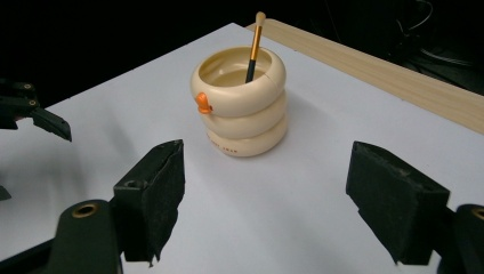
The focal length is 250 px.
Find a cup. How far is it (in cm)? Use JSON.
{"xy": [242, 106], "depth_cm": 24.0}
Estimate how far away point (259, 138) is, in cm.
27.7
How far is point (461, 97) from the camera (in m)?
0.340
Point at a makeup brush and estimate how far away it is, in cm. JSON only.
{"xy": [249, 74], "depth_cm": 29.4}
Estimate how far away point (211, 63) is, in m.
0.292
